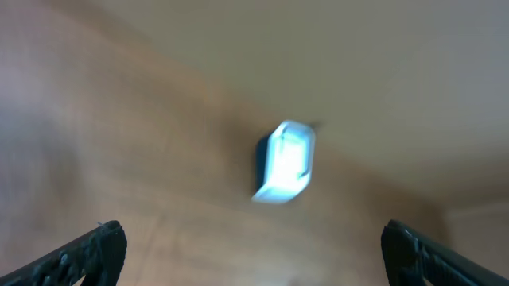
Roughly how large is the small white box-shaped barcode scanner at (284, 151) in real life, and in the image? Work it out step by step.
True size ≈ 15.6 cm
Edges: (281, 203), (287, 120)
Apparent size = sqrt((287 - 281)^2 + (203 - 120)^2) = 83 px
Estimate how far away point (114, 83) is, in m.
0.385
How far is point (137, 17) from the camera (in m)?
0.426
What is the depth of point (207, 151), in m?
0.430
